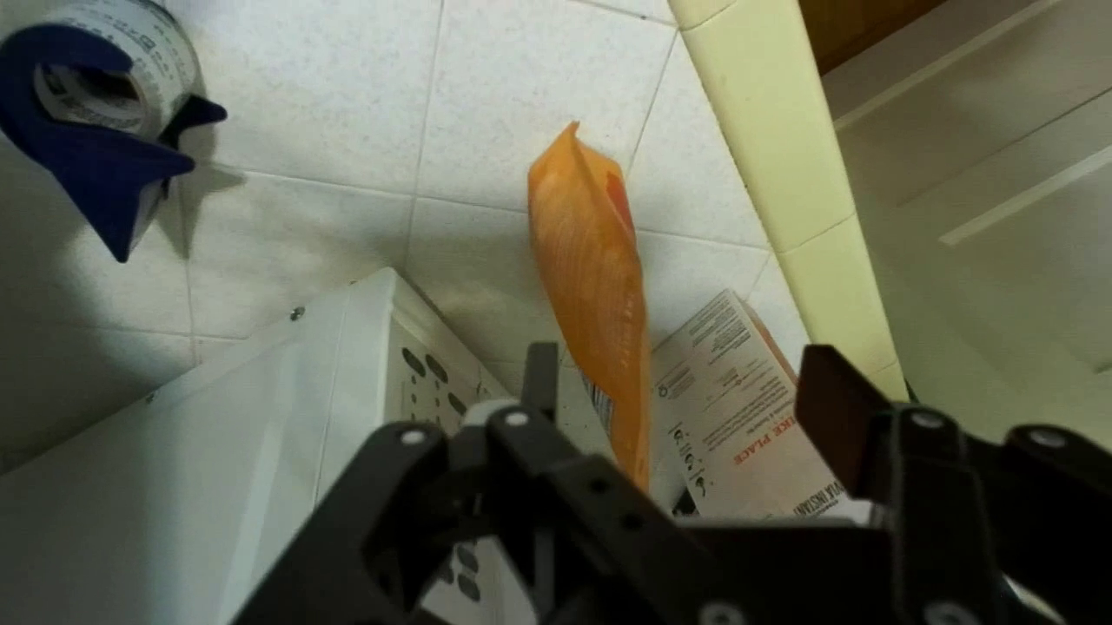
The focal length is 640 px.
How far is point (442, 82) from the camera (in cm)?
29.5
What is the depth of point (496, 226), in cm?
34.6
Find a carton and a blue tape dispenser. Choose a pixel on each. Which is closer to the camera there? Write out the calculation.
Carton: at (739, 417), depth ~ 35.3 cm
Blue tape dispenser: at (105, 148), depth ~ 23.7 cm
Comparison: 23.7 < 35.3
Closer: blue tape dispenser
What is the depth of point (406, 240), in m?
0.342
